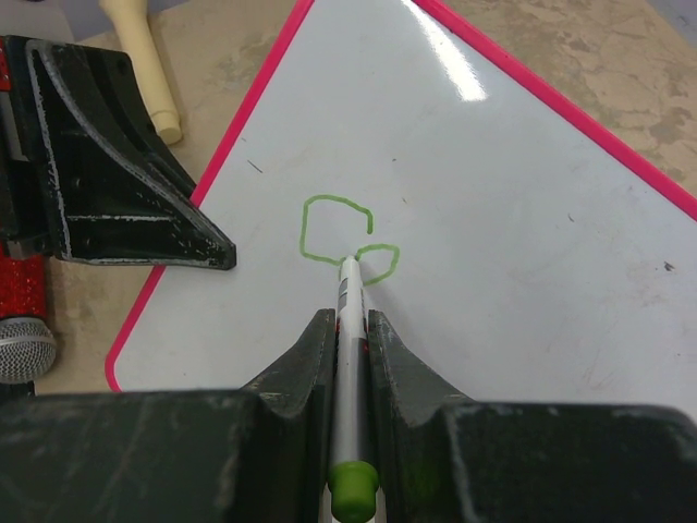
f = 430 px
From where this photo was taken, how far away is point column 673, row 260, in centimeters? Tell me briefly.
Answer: 17.5cm from the camera.
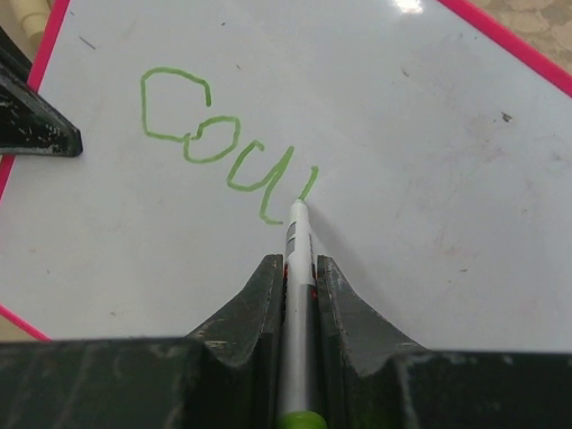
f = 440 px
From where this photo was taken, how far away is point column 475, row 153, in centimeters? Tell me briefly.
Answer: 17.5cm from the camera.
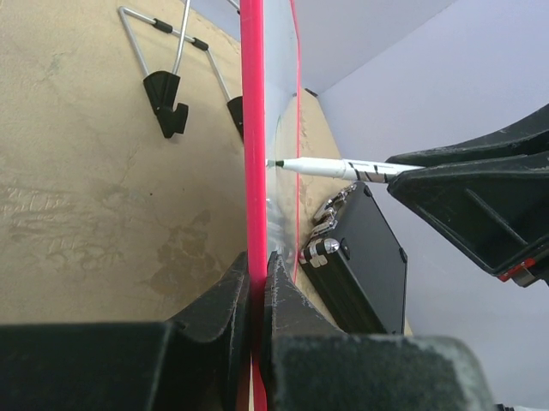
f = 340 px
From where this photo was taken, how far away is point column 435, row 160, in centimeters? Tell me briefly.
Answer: 17.3cm from the camera.
